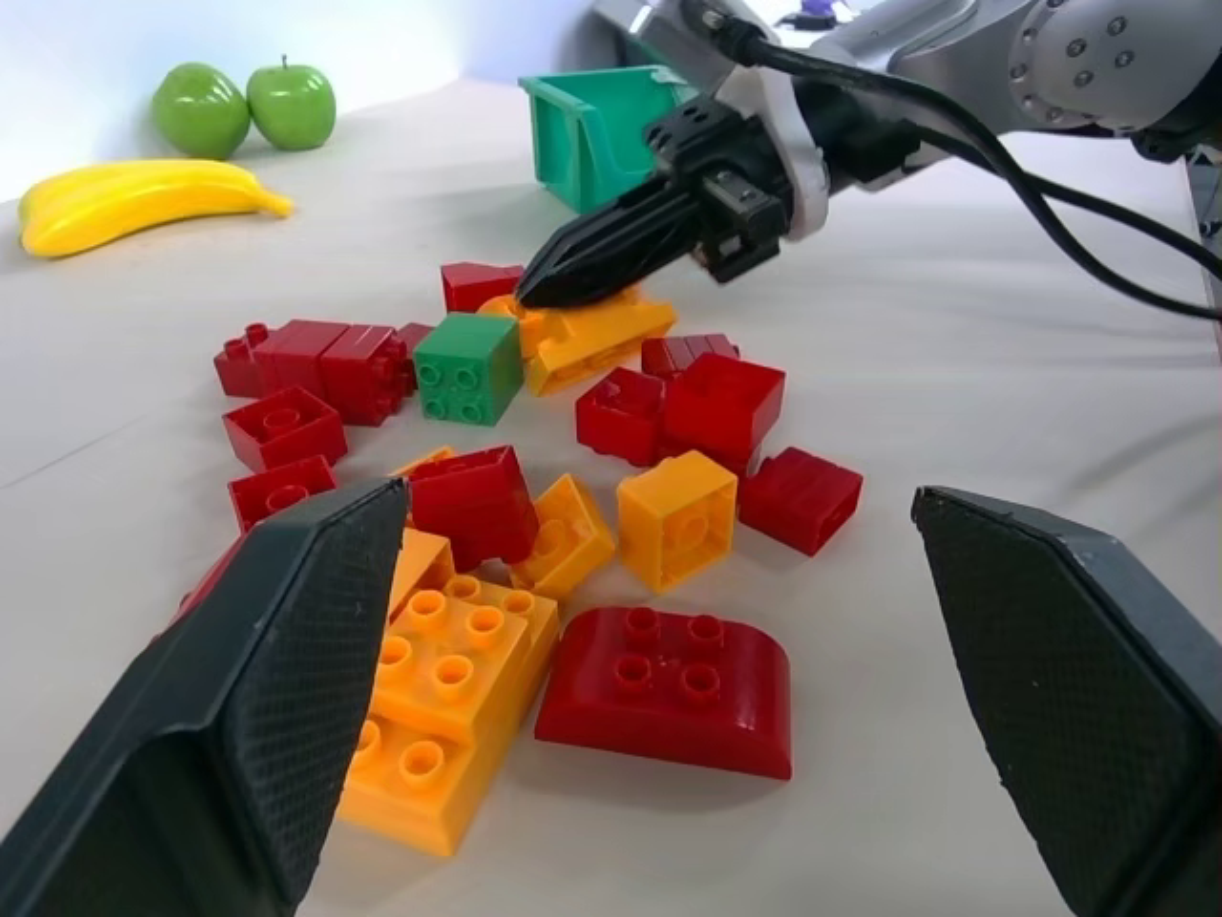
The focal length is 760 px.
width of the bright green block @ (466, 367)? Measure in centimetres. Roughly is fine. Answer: 4 centimetres
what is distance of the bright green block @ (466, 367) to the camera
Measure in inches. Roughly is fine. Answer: 11 inches
